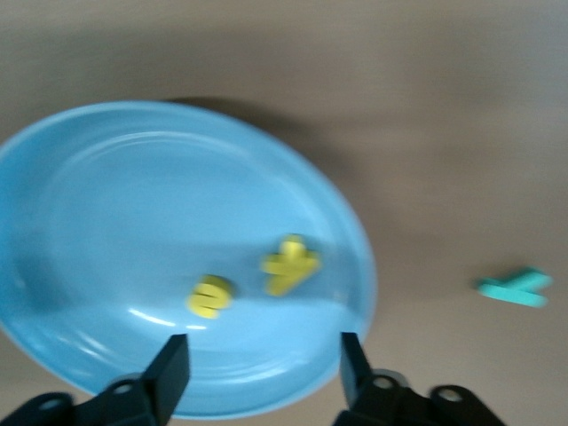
- Estimate depth: the blue plate @ <107, 195>. Round it.
- It's about 0.17 m away.
- Estimate depth: the point at <117, 226>. Round it.
- It's about 0.18 m away.
- Estimate depth: the point at <130, 174>. Round it.
- It's about 0.16 m away.
